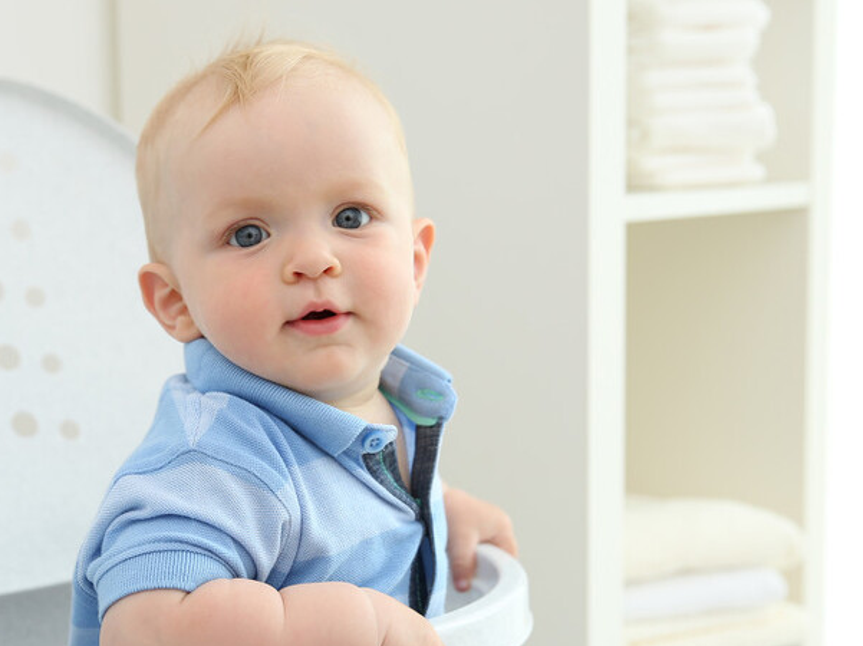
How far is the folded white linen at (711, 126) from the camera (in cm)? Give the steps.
Opposite edges: (628, 130), (775, 124)
True size ≈ 11.5 cm
Size in the image = √((775 - 628)² + (130 - 124)²) = 147 px
Focal length ≈ 1380 px
Depth = focal length · true size / size in the image = 1380 · 11.5 / 147 = 108.0 cm
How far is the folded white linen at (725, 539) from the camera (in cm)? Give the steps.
Opposite edges: (624, 541), (804, 541)
True size ≈ 15.0 cm
Size in the image = 804 - 624 = 180 px
Depth = focal length · true size / size in the image = 1380 · 15.0 / 180 = 115.0 cm
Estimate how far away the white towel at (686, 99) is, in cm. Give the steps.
Opposite edges: (627, 106), (759, 92)
True size ≈ 10.3 cm
Size in the image = √((759 - 627)² + (106 - 92)²) = 133 px
Depth = focal length · true size / size in the image = 1380 · 10.3 / 133 = 106.9 cm
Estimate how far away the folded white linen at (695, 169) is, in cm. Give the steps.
Opposite edges: (627, 173), (765, 168)
True size ≈ 10.8 cm
Size in the image = √((765 - 627)² + (173 - 168)²) = 138 px
Depth = focal length · true size / size in the image = 1380 · 10.8 / 138 = 108.0 cm
